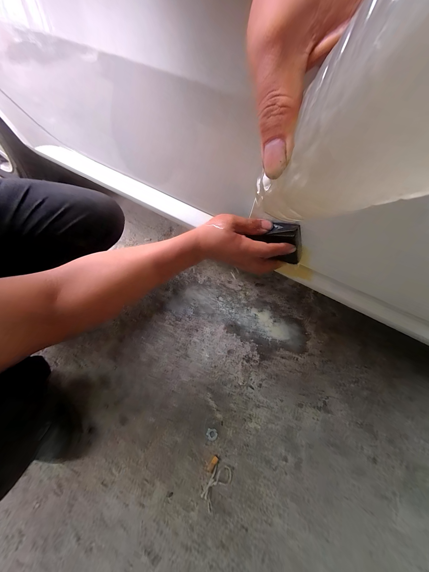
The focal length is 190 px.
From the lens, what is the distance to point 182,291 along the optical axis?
0.641 meters

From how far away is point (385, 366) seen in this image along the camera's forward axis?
1.808 ft

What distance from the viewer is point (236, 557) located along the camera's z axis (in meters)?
0.359

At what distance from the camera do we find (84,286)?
0.233 m

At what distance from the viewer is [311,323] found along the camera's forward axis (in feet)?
2.007

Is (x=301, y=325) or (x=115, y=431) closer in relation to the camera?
(x=115, y=431)

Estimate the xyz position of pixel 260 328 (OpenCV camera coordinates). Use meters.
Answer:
(0.143, 0.134, 0.588)

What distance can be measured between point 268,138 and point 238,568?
2.177ft

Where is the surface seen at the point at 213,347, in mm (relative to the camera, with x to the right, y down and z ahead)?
(-3, 180, 547)

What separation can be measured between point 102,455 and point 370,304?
2.100 ft

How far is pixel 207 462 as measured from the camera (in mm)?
423

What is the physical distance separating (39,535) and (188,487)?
288mm

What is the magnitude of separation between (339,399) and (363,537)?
0.789 ft

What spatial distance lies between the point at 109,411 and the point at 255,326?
44.6 centimetres

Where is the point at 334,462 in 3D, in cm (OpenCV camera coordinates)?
(27.8, 40.9, 43.4)

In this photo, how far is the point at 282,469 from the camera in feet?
1.389

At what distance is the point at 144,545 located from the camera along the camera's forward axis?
14.27 inches

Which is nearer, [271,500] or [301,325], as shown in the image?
[271,500]

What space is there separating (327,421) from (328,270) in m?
0.411

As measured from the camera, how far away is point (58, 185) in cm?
41.3
